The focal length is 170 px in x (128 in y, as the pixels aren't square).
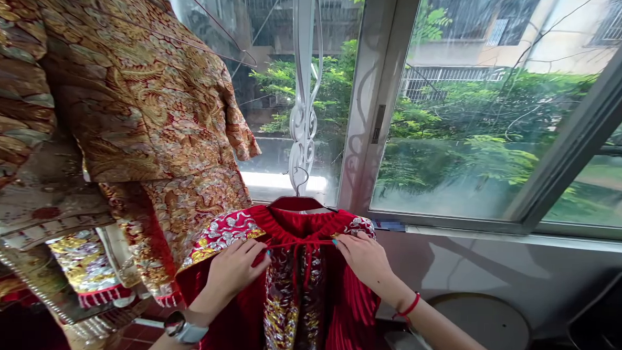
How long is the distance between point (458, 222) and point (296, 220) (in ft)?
2.793

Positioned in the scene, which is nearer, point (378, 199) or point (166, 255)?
point (166, 255)

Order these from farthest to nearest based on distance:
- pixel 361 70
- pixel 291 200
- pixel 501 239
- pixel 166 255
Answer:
pixel 501 239 > pixel 361 70 > pixel 166 255 > pixel 291 200

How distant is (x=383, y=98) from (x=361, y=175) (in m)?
0.391

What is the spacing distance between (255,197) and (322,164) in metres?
0.409

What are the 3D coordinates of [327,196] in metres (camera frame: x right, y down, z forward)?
(0.080, 0.141, 0.826)

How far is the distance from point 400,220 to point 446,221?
211mm

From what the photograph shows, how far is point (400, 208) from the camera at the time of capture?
2.649ft

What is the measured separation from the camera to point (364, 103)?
60.2 cm

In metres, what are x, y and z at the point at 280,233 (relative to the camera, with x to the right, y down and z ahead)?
(-0.067, 0.171, 0.376)

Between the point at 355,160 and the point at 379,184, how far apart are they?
159.1 cm

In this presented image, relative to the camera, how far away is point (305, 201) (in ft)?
1.247

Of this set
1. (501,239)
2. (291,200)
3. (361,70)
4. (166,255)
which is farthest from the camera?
(501,239)

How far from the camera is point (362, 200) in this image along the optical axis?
792 millimetres

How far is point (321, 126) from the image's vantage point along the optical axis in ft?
16.710

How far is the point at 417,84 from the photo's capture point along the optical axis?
5.725 meters

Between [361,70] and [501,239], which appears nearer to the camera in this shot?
[361,70]

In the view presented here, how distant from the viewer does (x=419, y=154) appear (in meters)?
3.338

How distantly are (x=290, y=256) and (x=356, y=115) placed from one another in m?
0.635

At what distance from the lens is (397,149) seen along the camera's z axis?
3.227 m

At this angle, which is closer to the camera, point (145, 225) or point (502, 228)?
point (145, 225)

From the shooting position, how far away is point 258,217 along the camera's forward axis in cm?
37.0

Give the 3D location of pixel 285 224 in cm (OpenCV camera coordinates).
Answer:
(-6.0, 15.5, 39.6)
